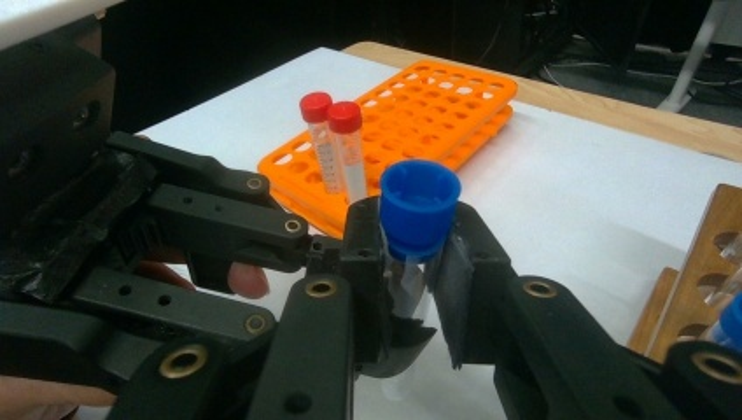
Q1. is the blue cap at (420,186) thinner than 3.3 cm across
Yes or no?
A1. Yes

Q2. Length of the blue cap at (420,186) in centimeters? Number only.
A2. 1.9

Q3. Please tell me whether the blue cap at (420,186) or the orange rack at (436,109) is farther from the camera.
A3. orange rack

